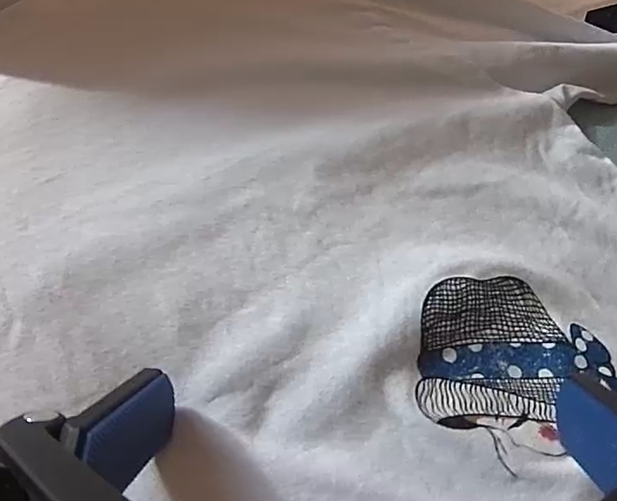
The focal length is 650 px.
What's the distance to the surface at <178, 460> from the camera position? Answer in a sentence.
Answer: I'd say 0.146 meters.
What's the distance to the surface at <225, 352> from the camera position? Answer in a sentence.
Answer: I'd say 0.169 meters.
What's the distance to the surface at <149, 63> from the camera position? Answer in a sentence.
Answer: I'd say 0.256 meters.
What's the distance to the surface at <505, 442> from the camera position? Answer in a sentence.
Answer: I'd say 0.163 meters.
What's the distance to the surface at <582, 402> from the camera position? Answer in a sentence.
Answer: I'd say 0.132 meters.
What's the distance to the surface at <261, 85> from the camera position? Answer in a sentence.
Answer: I'd say 0.257 meters.
